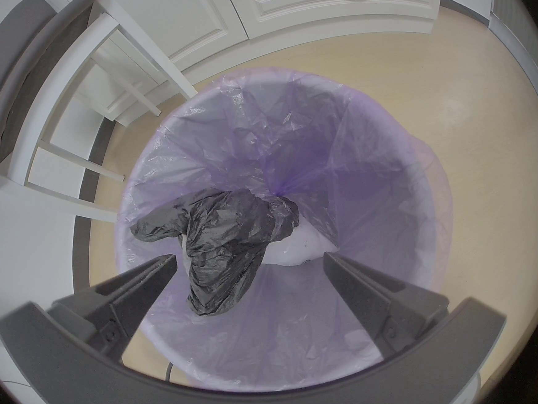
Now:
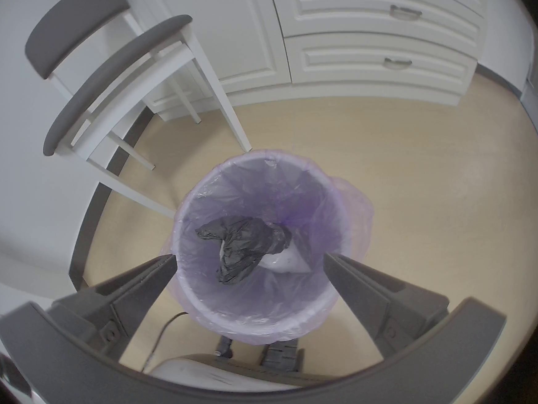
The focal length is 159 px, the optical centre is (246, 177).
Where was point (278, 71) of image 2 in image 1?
[230, 29]
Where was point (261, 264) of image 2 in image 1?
[267, 261]
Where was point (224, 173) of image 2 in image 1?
[168, 135]
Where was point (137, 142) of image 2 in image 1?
[104, 158]
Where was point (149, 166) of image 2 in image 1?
[118, 178]
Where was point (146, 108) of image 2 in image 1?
[104, 119]
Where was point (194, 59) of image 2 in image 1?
[121, 29]
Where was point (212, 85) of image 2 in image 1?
[148, 51]
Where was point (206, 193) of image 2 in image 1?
[152, 175]
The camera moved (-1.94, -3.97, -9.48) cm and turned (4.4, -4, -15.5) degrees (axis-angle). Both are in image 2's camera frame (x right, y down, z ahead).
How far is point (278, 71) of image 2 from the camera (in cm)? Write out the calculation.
In image 1: (230, 29)
Lens distortion: too large to triangulate
Estimated depth ≈ 52.7 cm
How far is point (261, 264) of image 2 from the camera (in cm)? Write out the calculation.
In image 1: (267, 261)
Lens distortion: too large to triangulate
Estimated depth ≈ 27.1 cm
